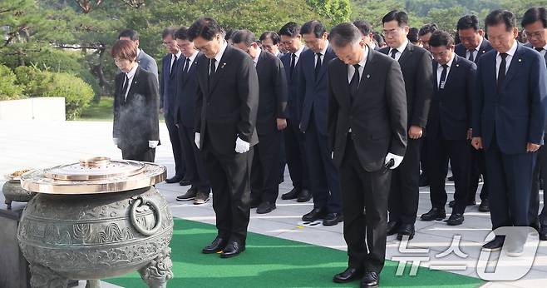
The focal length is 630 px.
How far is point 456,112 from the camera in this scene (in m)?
5.52

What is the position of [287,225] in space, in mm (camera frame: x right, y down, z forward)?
(124, 733, 5664)

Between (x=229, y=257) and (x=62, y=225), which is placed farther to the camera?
(x=229, y=257)

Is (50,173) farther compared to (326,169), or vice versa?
(326,169)

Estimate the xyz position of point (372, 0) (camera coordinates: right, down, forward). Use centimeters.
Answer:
(709, -1023, 4466)

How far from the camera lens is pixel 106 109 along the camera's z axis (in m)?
28.2

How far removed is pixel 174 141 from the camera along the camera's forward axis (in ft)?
25.5

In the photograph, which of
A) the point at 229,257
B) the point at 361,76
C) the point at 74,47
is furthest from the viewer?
the point at 74,47

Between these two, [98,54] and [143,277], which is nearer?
[143,277]

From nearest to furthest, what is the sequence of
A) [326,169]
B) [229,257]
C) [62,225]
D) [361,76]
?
1. [62,225]
2. [361,76]
3. [229,257]
4. [326,169]

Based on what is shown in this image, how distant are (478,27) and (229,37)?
2.93 m

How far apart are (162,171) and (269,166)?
2.83 m

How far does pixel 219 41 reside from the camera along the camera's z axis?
466 centimetres

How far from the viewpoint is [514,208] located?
15.6ft

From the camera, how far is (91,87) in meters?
23.7

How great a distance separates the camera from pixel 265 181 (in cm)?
630

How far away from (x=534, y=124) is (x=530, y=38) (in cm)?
102

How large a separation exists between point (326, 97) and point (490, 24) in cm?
173

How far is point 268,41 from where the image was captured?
741cm

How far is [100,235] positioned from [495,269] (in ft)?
8.86

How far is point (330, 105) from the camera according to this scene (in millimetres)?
4266

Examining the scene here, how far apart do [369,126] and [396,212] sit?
156 cm

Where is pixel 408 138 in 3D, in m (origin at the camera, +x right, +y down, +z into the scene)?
(1.10, -0.04, 5.08)
